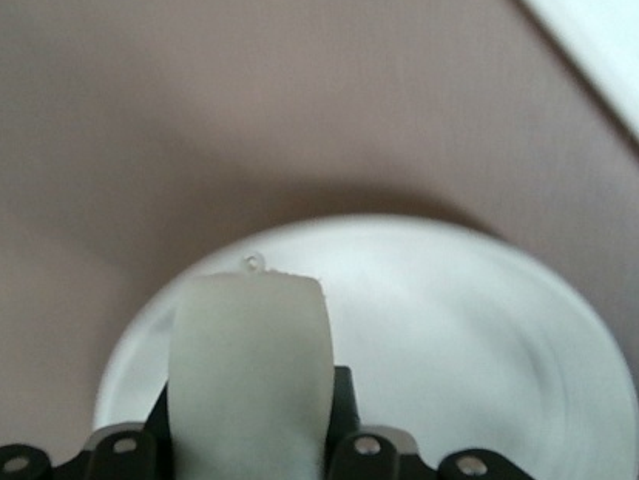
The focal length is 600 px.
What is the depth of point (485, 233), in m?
0.215
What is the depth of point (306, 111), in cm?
20.4
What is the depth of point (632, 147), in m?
0.204
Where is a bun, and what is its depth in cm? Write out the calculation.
Pixel: (253, 398)
Opposite edges: (169, 412), (329, 412)
Apparent size = 329 - 169 = 160 px
Physical size ≈ 3.3 cm
Distance from the camera = focal length · physical size / apparent size = 600 · 3.3 / 160 = 12.4 cm
